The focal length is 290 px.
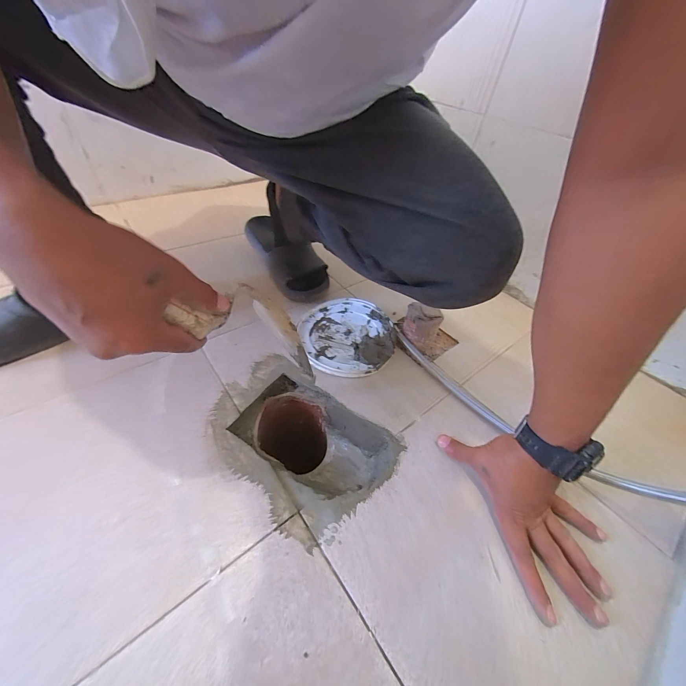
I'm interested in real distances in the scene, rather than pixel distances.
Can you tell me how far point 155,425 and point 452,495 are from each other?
1.208ft

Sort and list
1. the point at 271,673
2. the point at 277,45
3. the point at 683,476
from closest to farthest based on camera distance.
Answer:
the point at 277,45 → the point at 271,673 → the point at 683,476

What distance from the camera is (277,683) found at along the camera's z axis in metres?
0.23

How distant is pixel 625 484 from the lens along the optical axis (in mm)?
329

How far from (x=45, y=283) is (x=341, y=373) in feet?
1.09

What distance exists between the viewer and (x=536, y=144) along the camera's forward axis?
520 millimetres

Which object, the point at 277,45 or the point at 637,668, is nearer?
the point at 277,45

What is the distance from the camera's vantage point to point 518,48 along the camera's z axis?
50.9cm

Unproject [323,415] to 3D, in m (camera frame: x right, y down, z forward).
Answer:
(-0.030, 0.110, 0.443)

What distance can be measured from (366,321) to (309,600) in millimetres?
383

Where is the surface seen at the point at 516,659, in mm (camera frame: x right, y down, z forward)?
(149, 272, 252)

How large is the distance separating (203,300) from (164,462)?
21.2 cm

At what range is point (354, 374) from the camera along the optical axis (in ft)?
1.47

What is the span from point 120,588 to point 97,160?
0.86 metres

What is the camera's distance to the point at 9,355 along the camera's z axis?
40.3cm

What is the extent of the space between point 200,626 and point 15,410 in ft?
1.14

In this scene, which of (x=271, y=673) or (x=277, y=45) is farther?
(x=271, y=673)

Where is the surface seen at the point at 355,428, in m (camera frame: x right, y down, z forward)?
(0.018, 0.122, 0.419)

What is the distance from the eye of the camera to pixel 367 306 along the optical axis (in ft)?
1.78

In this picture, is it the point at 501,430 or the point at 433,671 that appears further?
the point at 501,430

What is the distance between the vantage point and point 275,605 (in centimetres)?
25.8

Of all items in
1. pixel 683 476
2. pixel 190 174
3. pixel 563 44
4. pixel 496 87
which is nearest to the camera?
pixel 683 476

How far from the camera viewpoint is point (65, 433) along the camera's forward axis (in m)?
0.35
